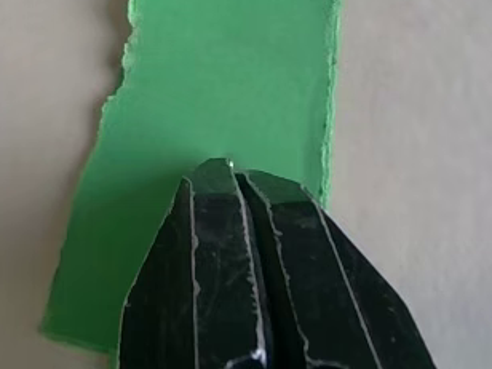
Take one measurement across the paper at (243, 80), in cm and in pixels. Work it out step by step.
Actual size ≈ 3.8 cm
Endpoints: (127, 47), (332, 105)
Size in pixels = √((332 − 127)² + (105 − 47)²) = 213 px
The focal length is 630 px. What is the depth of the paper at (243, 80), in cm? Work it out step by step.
Depth = focal length × actual size ÷ size in pixels = 630 × 3.8 ÷ 213 = 11.2 cm
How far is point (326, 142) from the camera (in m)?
0.110
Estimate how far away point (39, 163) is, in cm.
10.1
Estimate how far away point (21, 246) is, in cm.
9.6
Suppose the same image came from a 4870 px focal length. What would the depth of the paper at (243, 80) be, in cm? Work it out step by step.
Depth = focal length × actual size ÷ size in pixels = 4870 × 3.8 ÷ 213 = 86.9 cm
